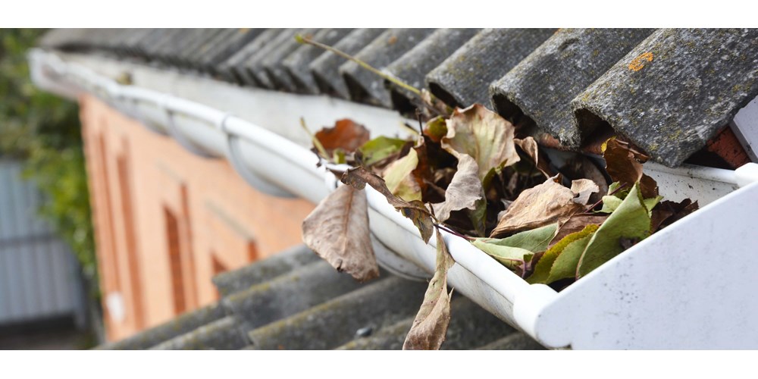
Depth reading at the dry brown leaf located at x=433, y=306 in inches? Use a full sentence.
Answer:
The dry brown leaf located at x=433, y=306 has a depth from the camera of 31.5 inches.
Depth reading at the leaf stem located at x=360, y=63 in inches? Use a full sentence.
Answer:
The leaf stem located at x=360, y=63 has a depth from the camera of 40.2 inches.
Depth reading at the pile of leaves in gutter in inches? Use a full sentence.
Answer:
The pile of leaves in gutter has a depth from the camera of 34.5 inches.
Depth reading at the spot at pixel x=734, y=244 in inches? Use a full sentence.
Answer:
The spot at pixel x=734, y=244 has a depth from the camera of 27.8 inches.
